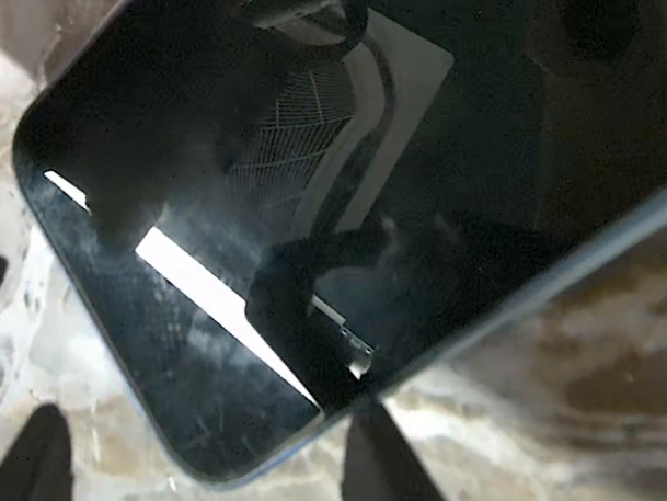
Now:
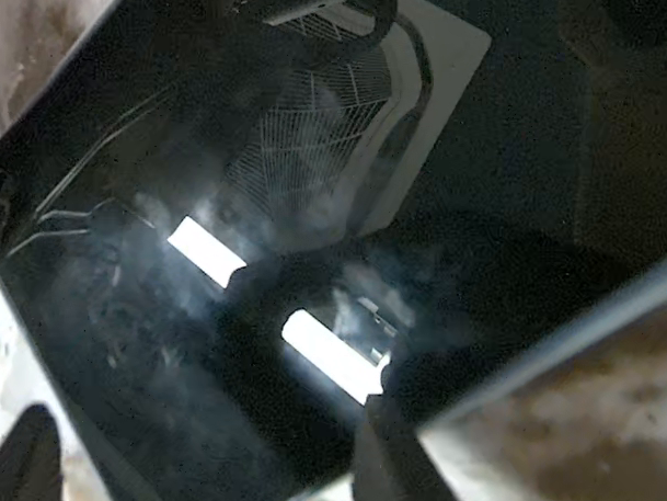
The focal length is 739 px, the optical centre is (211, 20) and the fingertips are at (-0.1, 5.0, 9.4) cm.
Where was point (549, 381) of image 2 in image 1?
[576, 300]
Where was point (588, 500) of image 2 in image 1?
[613, 409]
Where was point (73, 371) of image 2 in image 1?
[117, 310]
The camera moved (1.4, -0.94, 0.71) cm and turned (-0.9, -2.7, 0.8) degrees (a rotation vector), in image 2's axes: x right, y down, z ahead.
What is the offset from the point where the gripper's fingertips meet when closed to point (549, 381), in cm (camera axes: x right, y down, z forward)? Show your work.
Same point in image 1: (576, 300)
Lens distortion: small
Without the rotation = (576, 300) rotated by (0.9, 2.7, -0.8) degrees = (622, 288)
Shift in y = 288 - 381 = -93 px
Pixels from centre = 288 - 20 = 268 px
Depth = (focal length × move down - pixels from centre × move ahead) / shift = (739 × (-0.94) - 268 × 0.71) / (-93) = (-694.66 - 190.28) / (-93) = -884.94 / (-93) = 9.5 cm
Right of the camera ≈ 4.4 cm
Down from the camera ≈ 4.4 cm
From the fingertips = (right, down, depth) - fingertips = (4.4, 4.4, 9.5) - (-0.1, 5.0, 9.4) = (4.5, -0.6, 0.1) cm
If I closed now, would that point be between the fingertips? maybe
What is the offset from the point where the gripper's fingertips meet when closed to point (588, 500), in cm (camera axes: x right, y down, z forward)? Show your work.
Same point in image 1: (613, 409)
Lens distortion: small
Without the rotation = (613, 409) rotated by (0.9, 2.7, -0.8) degrees = (661, 399)
Shift in y = 399 - 500 = -101 px
Pixels from centre = 399 - 20 = 379 px
Depth = (focal length × move down - pixels from centre × move ahead) / shift = (739 × (-0.94) - 379 × 0.71) / (-101) = (-694.66 - 269.09) / (-101) = -963.75 / (-101) = 9.5 cm
Right of the camera ≈ 4.9 cm
Down from the camera ≈ 5.8 cm
From the fingertips = (right, down, depth) - fingertips = (4.9, 5.8, 9.5) - (-0.1, 5.0, 9.4) = (5.0, 0.8, 0.1) cm
If I closed now, would that point be between the fingertips? maybe
